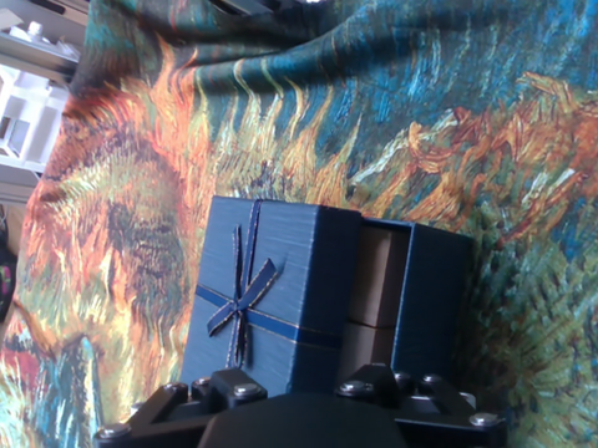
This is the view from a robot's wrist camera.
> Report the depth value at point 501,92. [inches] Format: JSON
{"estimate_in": 14.2}
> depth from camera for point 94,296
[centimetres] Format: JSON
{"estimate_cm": 65.5}
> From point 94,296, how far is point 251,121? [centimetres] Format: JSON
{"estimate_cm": 29.5}
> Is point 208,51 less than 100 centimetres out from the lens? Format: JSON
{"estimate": true}
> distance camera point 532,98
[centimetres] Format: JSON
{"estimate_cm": 34.8}
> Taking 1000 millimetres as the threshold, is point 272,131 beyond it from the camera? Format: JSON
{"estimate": false}
